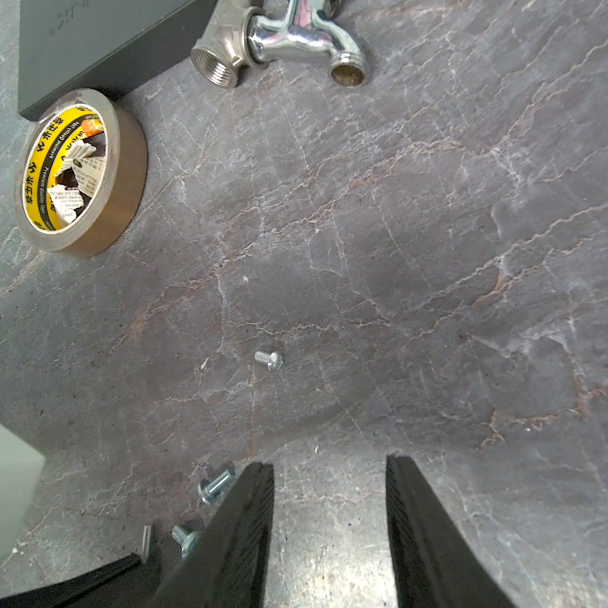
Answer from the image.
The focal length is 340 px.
To reach the chrome tap at pixel (247,39), the hand has to go left.
To land the fingertips on the tape roll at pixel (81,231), translate the gripper 15.2 centimetres to the left, 2.7 centimetres up and 13.6 centimetres forward.
Lining up the fingers on the little screw at pixel (182,539) means moving them 7.4 centimetres to the left and 9.0 centimetres down.
Relative to my fingers, the black box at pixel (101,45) is on my left.
Along where the gripper points, the separation between its tips and the chrome tap at pixel (247,39) is 15.3 centimetres.
Viewed through the wrist-mounted camera, the chrome tap at pixel (247,39) is displaced vertically from the gripper's boresight by 12.0 centimetres up.
In the wrist camera image, the vertical offset of the black box from the gripper's pointing line is 12.3 centimetres up.
